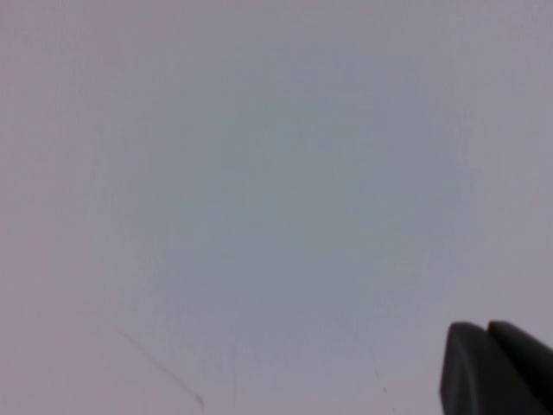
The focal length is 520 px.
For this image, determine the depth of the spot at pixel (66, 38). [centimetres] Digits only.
36.0
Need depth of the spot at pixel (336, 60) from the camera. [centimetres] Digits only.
35.2
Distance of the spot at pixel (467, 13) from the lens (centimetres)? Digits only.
34.4
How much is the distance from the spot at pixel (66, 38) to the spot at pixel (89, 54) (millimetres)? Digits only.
19
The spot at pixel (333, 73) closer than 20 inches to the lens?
Yes
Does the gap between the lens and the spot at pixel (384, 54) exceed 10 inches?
Yes
